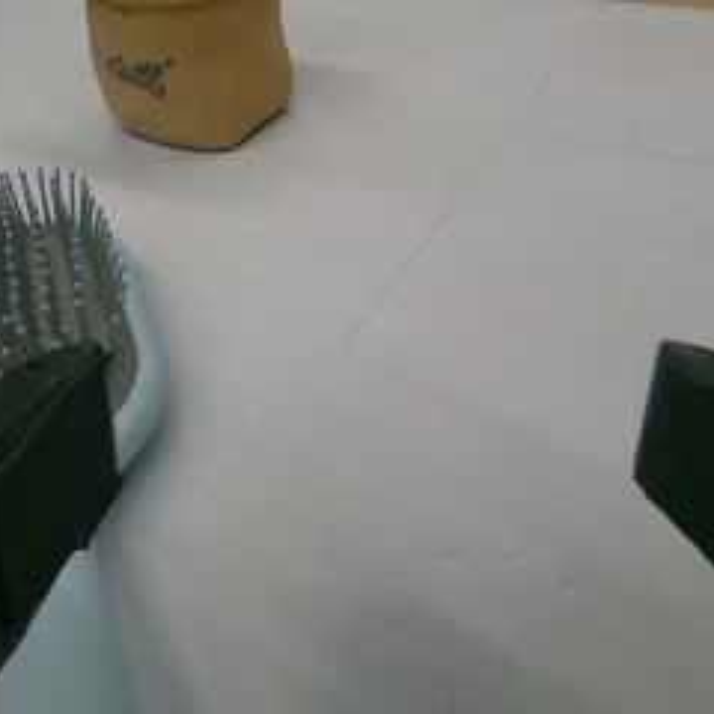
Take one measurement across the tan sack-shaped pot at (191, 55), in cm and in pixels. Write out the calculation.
Real size ≈ 8.0 cm
Opposite edges: (99, 74), (290, 74)
Apparent size = 290 - 99 = 191 px
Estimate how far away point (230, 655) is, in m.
0.130
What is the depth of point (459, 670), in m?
0.124
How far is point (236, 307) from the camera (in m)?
0.203
